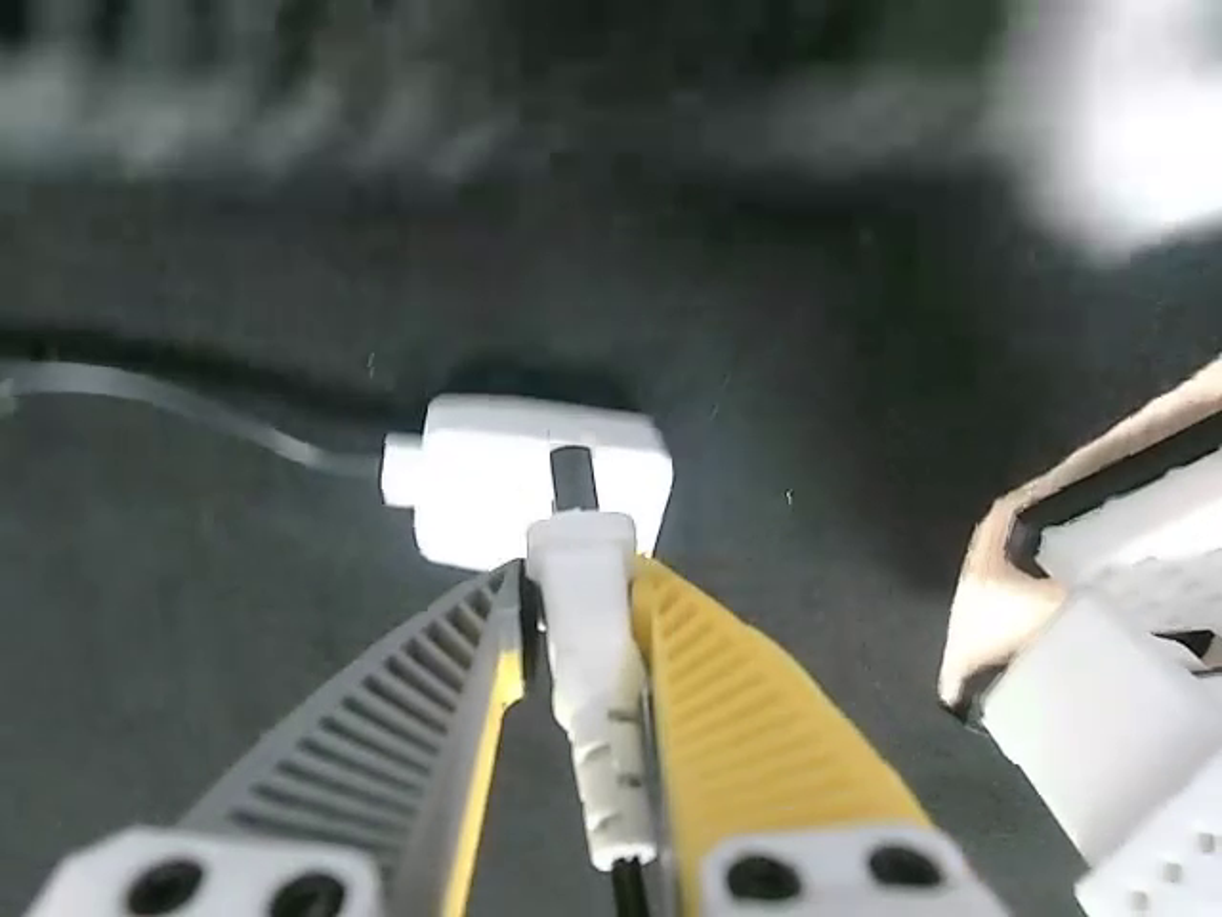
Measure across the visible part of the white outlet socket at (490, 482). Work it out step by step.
Actual size ≈ 6.2 cm
Endpoints: (380, 482), (673, 482)
Size in pixels = 673 - 380 = 293 px
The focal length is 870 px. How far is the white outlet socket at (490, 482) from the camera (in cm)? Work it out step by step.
Distance from the camera = focal length * actual size / size in pixels = 870 * 6.2 / 293 = 18.4 cm
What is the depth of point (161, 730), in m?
0.223
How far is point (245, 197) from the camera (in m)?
0.163
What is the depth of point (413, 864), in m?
0.076
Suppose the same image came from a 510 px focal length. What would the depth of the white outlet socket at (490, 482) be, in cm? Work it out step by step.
Distance from the camera = focal length * actual size / size in pixels = 510 * 6.2 / 293 = 10.8 cm
